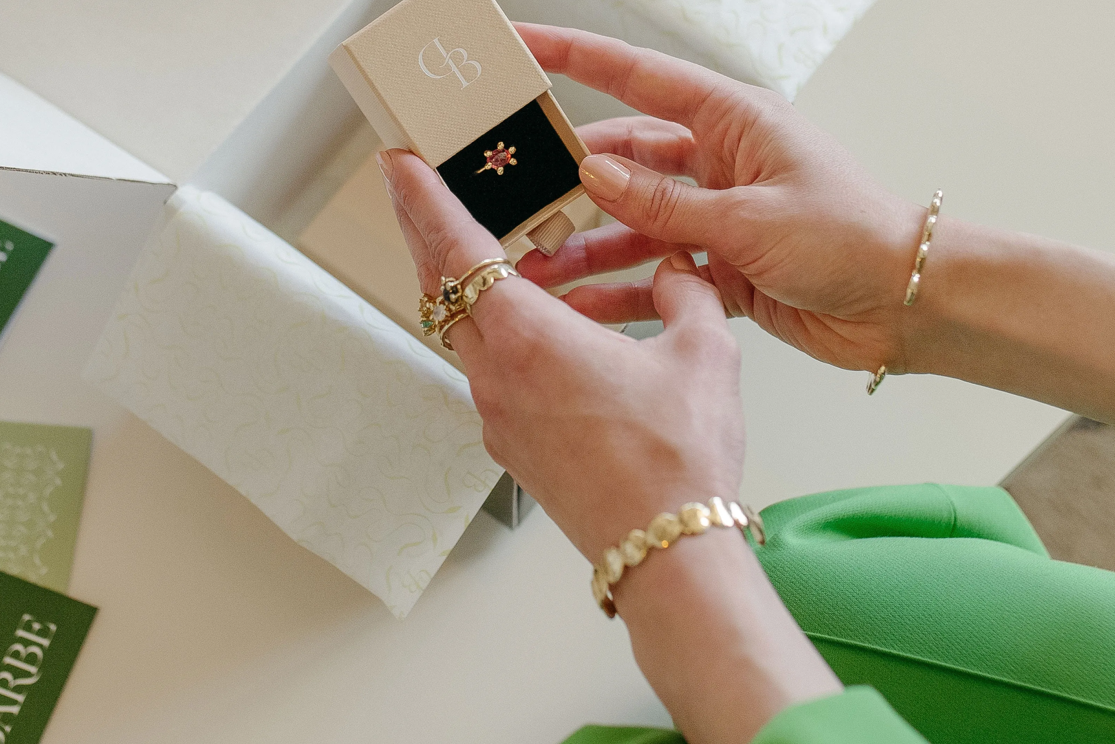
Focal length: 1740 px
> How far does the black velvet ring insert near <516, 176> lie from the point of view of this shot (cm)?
51 centimetres
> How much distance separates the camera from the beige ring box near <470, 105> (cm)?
50 centimetres
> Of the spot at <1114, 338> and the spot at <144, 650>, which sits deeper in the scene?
the spot at <144, 650>
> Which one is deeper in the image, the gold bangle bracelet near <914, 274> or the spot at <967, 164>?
the spot at <967, 164>
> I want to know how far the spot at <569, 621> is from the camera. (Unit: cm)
54 centimetres
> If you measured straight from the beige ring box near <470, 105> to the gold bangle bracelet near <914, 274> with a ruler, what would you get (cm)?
13 centimetres
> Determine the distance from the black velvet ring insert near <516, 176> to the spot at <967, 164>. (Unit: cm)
19 centimetres
